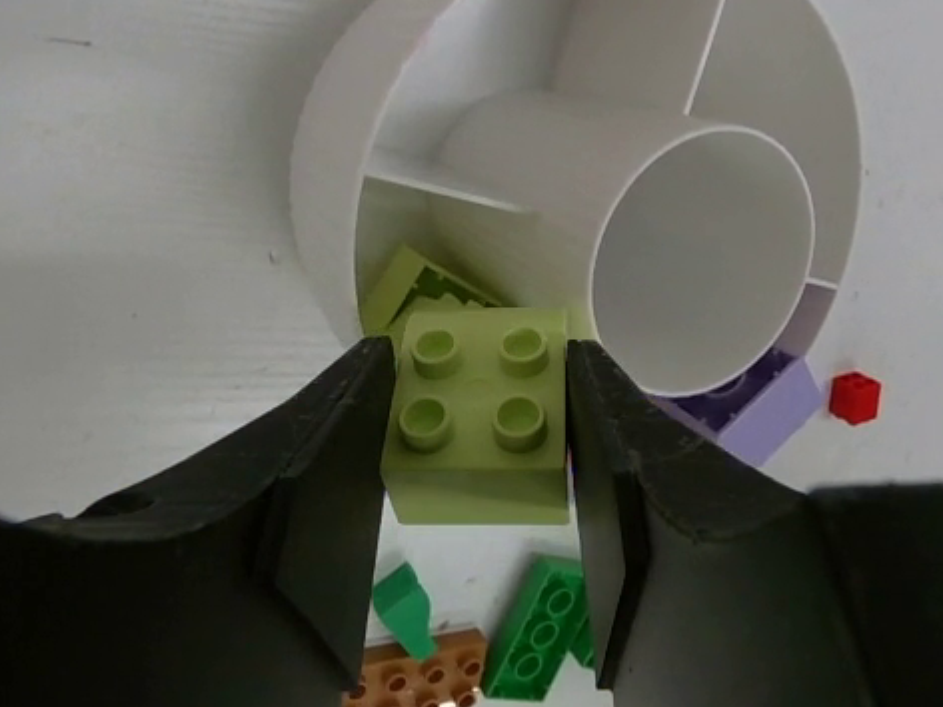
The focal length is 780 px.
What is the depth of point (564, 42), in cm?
25.8
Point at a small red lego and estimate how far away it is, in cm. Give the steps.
Pixel: (854, 394)
Endpoints: (855, 372), (855, 424)
Size in pixels = 424 − 372 = 52 px
Real size ≈ 2.5 cm
Depth = focal length × real size / size in pixels = 780 × 2.5 / 52 = 37.5 cm
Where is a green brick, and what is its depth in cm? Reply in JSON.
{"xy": [468, 458], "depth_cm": 12.9}
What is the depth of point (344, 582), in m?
0.103
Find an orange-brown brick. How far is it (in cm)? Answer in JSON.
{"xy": [402, 688], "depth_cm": 31.1}
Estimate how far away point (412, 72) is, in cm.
24.5
